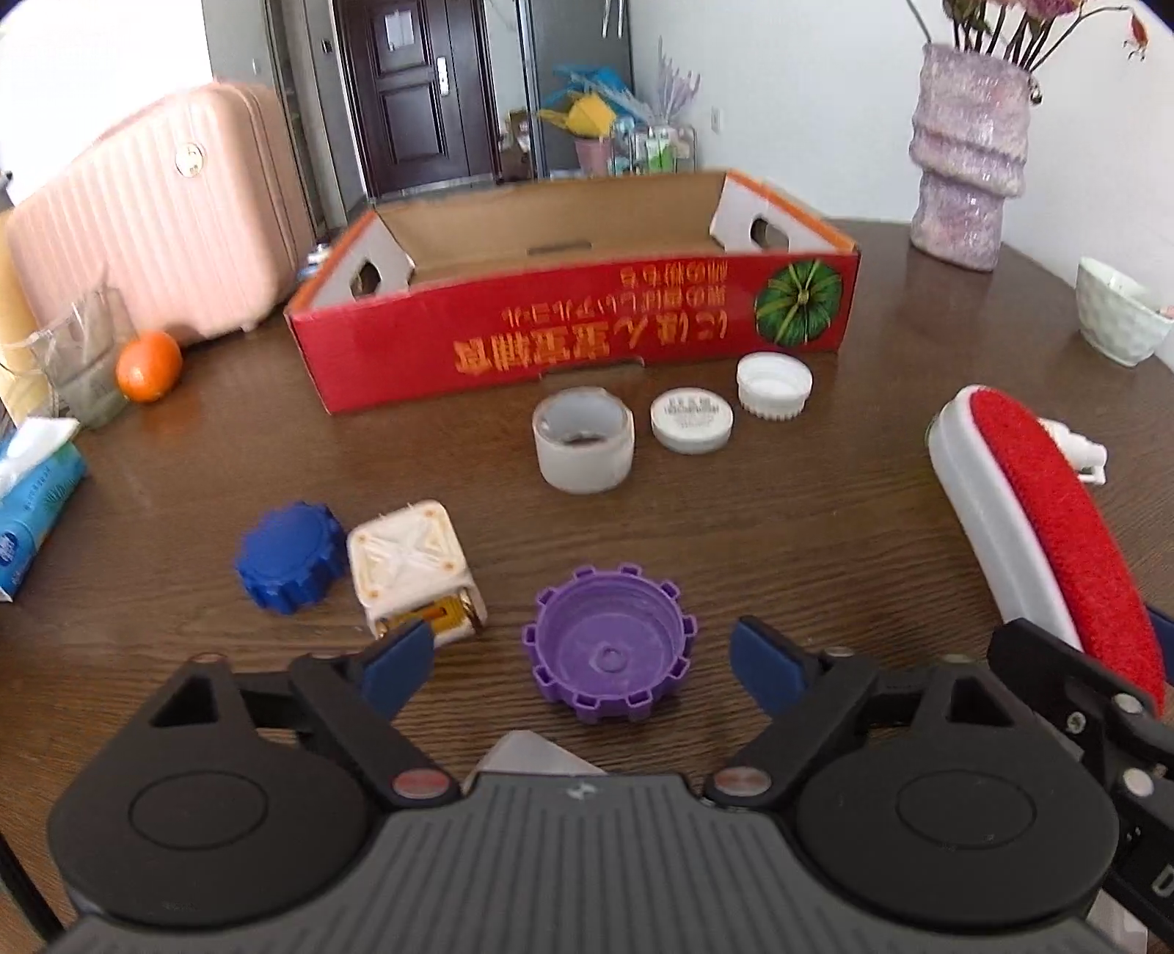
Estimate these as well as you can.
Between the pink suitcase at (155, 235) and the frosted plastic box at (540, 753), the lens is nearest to the frosted plastic box.
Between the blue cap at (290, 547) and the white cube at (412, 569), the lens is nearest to the white cube.
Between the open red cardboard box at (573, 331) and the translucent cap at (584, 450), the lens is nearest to the translucent cap.
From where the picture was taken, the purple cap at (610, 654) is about 17.1 cm away.
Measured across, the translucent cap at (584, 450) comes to 4.4 cm.
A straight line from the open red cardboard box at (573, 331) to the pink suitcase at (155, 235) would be 38.7 cm long.
